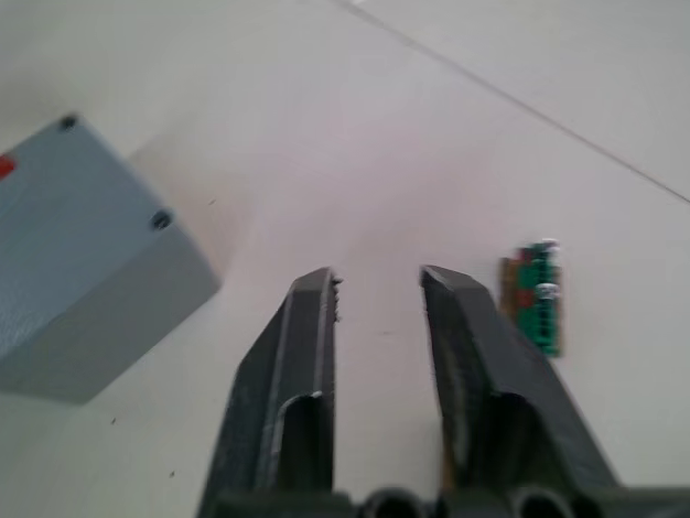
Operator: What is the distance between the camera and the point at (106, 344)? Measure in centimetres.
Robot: Maybe 15.5 centimeters.
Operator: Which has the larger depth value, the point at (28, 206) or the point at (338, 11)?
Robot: The point at (338, 11), it's more distant.
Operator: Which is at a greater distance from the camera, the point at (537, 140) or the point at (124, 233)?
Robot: I think the point at (537, 140).
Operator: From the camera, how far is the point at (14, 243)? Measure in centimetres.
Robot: Somewhere near 13.7 centimeters.
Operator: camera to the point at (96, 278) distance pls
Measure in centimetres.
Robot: The depth is 13.1 centimeters.
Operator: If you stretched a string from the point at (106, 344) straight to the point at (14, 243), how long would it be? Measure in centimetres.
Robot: Estimated: 4.5 centimeters.
